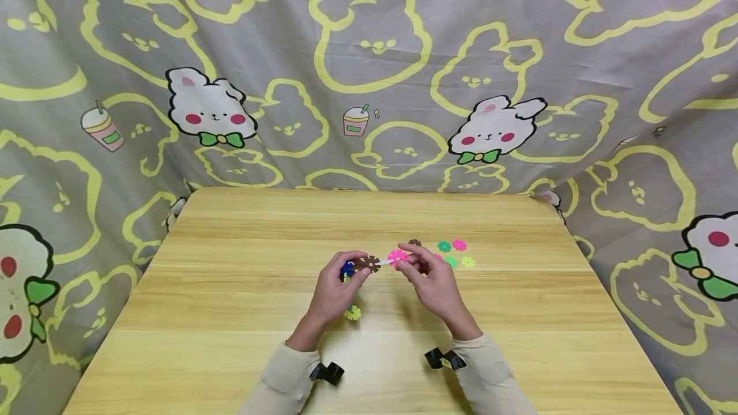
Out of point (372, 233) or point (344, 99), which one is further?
point (372, 233)

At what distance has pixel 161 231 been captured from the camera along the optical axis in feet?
1.999

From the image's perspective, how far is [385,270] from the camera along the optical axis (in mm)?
598

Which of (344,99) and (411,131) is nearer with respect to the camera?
(344,99)

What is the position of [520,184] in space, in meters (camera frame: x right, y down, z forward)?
(0.419, -0.074, 0.740)

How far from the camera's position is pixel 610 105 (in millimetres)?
531

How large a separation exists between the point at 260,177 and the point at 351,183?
245mm

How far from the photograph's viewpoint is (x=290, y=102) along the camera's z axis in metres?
0.540

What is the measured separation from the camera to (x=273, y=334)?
0.509 metres

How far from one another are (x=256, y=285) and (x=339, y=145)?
0.389 meters

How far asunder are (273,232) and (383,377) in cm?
41.1

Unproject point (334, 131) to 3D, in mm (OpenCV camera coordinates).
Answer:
(-76, -191, 597)

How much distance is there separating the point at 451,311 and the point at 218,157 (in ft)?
2.081

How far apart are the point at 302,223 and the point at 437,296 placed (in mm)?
400

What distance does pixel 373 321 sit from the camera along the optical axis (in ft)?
1.724

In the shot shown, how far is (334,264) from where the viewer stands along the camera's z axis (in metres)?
0.430

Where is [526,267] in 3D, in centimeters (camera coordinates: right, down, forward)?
(36.1, 15.0, 61.4)

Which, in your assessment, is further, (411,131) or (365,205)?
(365,205)

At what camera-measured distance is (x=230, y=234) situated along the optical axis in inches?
25.19

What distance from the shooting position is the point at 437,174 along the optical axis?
2.349 feet

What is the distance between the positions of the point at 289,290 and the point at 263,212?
24.6 cm
